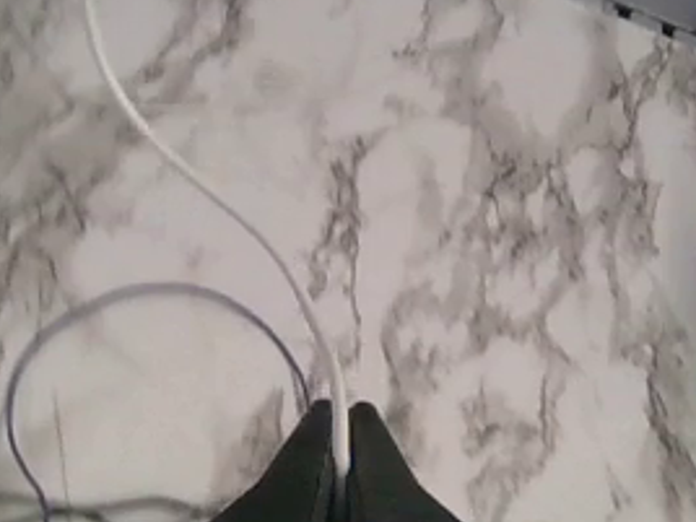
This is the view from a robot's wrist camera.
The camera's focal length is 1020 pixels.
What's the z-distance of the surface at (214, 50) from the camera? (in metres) 0.499 metres
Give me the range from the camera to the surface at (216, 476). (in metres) 0.383 metres
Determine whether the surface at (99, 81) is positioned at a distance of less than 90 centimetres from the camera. Yes
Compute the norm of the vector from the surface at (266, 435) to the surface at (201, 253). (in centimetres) 8.6 centimetres
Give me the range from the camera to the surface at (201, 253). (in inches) 17.1 inches
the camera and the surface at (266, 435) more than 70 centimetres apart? No
